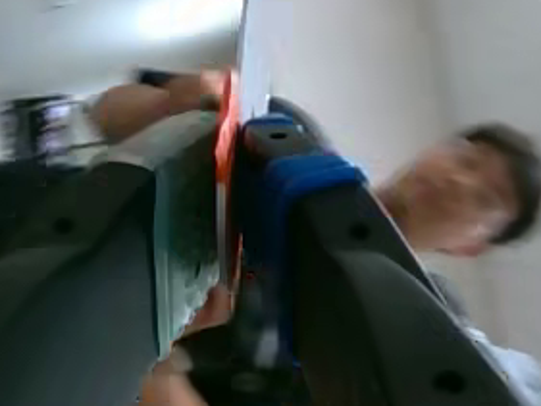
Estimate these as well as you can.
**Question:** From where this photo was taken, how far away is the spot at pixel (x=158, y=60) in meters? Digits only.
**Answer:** 3.01

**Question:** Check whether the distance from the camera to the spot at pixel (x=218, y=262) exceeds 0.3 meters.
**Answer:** no

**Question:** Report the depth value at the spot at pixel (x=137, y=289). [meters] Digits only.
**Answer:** 0.10

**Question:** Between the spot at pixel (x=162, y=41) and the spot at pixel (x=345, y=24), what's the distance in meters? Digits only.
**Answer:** 0.74

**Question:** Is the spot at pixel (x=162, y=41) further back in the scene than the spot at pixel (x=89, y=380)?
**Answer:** yes

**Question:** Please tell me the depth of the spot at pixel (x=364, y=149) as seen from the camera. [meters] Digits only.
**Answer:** 2.57

